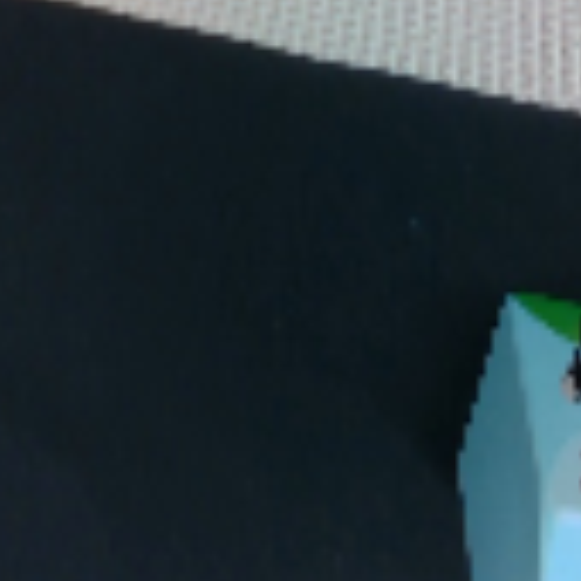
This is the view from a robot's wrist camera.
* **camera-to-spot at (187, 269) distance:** 242 mm
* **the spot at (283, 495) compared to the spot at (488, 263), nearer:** the spot at (488, 263)
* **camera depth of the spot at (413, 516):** 285 mm
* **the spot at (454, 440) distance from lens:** 269 mm
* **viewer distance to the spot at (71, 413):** 269 mm
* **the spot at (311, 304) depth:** 246 mm
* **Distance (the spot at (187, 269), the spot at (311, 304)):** 37 mm
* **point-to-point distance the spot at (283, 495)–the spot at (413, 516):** 45 mm
